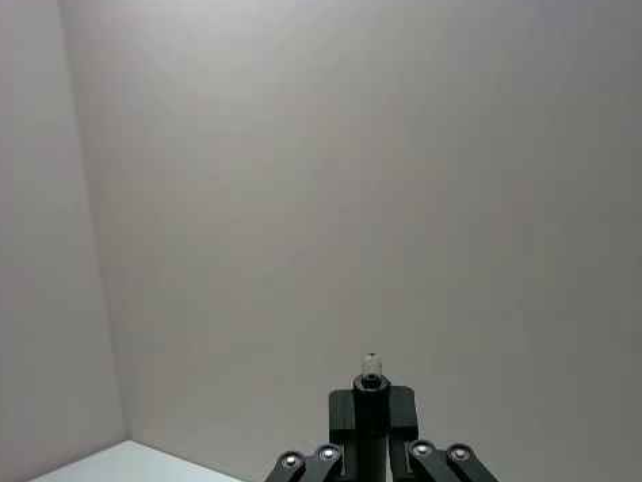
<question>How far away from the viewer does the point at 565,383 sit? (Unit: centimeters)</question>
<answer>45.0 centimeters</answer>
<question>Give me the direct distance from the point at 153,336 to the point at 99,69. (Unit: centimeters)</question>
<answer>42.4 centimeters</answer>
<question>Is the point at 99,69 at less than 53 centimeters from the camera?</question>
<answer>no</answer>
